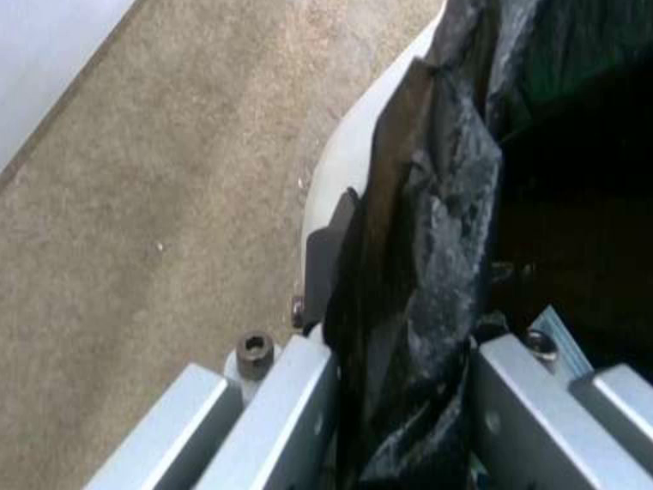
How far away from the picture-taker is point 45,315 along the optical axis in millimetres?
307

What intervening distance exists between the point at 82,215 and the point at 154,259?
64 millimetres

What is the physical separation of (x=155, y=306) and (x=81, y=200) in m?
0.094

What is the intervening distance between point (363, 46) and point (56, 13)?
316 millimetres

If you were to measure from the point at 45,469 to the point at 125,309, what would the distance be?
9.1 centimetres

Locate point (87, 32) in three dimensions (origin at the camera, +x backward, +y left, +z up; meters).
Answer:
(-0.356, 0.206, 0.138)

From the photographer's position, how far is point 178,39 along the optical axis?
0.432 m

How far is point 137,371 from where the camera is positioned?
0.311 metres

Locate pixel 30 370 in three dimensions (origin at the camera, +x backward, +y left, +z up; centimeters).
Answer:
(-29.3, 20.5, -6.5)

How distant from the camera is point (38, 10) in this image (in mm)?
297

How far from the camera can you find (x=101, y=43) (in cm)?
38.2

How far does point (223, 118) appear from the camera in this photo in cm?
41.2

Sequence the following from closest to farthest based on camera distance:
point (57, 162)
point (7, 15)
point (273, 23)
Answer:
point (7, 15) → point (57, 162) → point (273, 23)

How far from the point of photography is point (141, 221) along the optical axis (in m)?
0.352

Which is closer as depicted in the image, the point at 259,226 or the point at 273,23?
the point at 259,226

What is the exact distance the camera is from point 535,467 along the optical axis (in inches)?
3.05

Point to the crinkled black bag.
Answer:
(431,197)

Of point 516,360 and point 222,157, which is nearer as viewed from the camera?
point 516,360
